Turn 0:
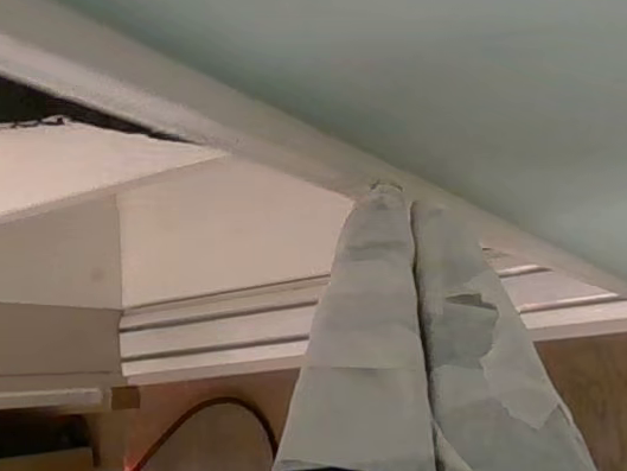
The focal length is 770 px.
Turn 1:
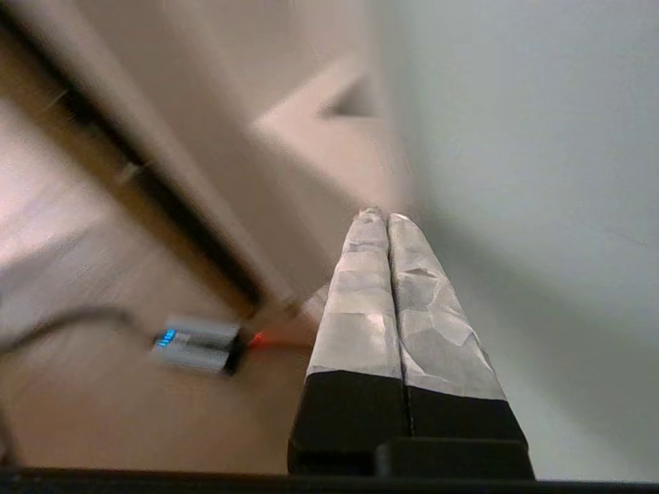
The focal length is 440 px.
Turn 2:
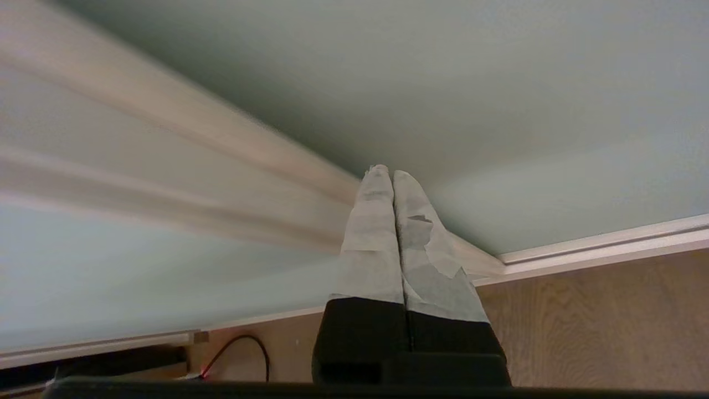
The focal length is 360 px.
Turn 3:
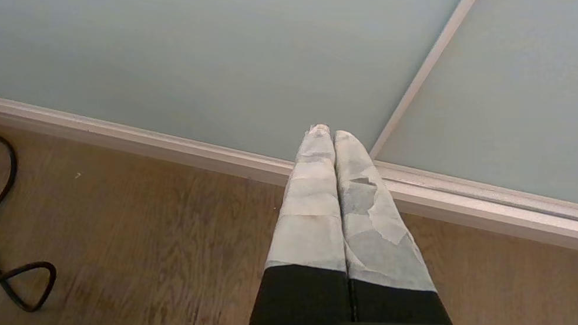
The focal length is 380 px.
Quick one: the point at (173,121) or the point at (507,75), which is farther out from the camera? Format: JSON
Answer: {"estimate": "point at (173,121)"}
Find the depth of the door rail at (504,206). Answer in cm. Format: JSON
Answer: {"estimate_cm": 69.5}
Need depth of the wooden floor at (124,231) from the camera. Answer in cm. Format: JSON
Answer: {"estimate_cm": 70.6}
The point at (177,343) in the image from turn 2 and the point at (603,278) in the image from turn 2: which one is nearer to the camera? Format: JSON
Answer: {"estimate": "point at (603,278) in the image from turn 2"}
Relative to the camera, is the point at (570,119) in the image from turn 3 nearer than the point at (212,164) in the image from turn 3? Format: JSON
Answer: {"estimate": true}
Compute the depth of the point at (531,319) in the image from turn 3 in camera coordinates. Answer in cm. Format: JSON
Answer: {"estimate_cm": 70.3}
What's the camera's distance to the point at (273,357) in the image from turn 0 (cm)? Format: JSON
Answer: {"estimate_cm": 97.9}
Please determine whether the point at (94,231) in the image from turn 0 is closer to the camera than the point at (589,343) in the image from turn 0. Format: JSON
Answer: {"estimate": false}
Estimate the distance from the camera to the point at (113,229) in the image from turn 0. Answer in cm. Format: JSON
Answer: {"estimate_cm": 108.7}
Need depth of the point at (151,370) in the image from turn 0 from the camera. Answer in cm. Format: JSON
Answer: {"estimate_cm": 106.9}
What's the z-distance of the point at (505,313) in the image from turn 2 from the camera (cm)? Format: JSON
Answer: {"estimate_cm": 81.3}
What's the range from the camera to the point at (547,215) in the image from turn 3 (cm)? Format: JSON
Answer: {"estimate_cm": 70.2}
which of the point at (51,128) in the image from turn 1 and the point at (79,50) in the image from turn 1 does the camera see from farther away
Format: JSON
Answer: {"estimate": "point at (51,128) in the image from turn 1"}
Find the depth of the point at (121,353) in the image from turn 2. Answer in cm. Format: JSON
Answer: {"estimate_cm": 104.2}
